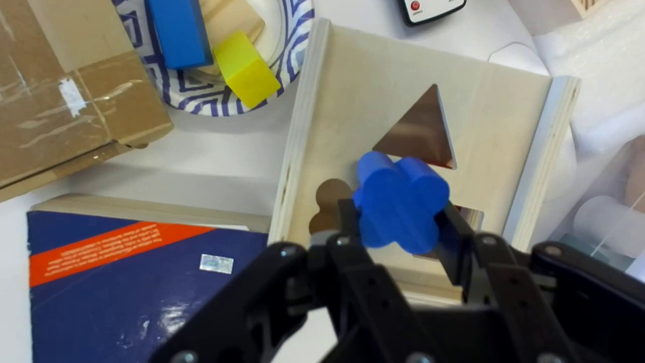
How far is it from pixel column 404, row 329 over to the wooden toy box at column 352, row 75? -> Just about 0.142 metres.
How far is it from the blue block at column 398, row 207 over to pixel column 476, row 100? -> Just about 0.088 metres.
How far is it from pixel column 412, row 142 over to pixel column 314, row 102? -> Just about 0.058 metres.
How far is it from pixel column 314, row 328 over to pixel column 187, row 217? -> Just about 0.167 metres.
